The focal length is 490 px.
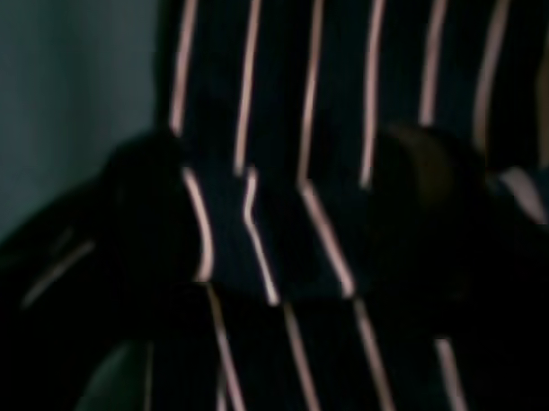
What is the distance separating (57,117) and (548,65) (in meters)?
0.205

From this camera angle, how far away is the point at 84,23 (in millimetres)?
189

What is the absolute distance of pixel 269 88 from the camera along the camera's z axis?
0.202 meters

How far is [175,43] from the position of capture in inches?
7.67

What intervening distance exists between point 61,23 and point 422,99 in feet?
0.490

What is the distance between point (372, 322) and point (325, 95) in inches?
3.74

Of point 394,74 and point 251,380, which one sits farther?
point 394,74

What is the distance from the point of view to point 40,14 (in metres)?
0.185

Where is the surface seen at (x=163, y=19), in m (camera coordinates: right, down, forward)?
(-0.043, -0.074, 0.195)

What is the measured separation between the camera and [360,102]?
0.682ft

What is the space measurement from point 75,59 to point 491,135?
0.575ft

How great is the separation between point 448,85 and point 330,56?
5.5cm

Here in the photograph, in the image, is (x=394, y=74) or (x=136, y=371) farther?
(x=394, y=74)

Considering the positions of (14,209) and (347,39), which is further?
(347,39)

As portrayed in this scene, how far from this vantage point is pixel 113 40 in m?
0.190

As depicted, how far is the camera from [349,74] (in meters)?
0.208

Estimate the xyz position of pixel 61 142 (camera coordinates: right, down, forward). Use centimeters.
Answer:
(-7.8, -2.3, 18.2)

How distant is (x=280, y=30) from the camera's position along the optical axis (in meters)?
0.204

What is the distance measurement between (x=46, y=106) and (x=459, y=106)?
169 millimetres

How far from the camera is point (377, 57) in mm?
212

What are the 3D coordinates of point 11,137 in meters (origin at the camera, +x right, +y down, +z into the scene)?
(-0.094, -0.024, 0.179)
